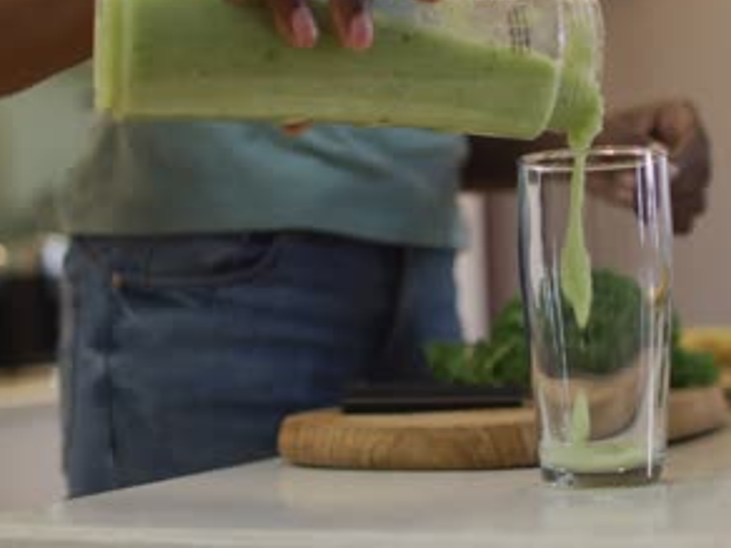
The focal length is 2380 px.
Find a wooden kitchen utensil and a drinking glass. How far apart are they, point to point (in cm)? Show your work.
Wooden kitchen utensil: at (454, 434), depth ~ 121.1 cm
Drinking glass: at (619, 324), depth ~ 109.4 cm
Difference in the image plane ~ 10.1 cm
Depth difference = 121.1 - 109.4 = 11.7 cm
Distance = sqrt(difference in the image plane**2 + depth difference**2) = sqrt(10.1**2 + 11.7**2) = 15.5 cm
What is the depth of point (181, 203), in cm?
136.3
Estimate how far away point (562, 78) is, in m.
1.042
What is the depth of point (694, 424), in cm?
133.2
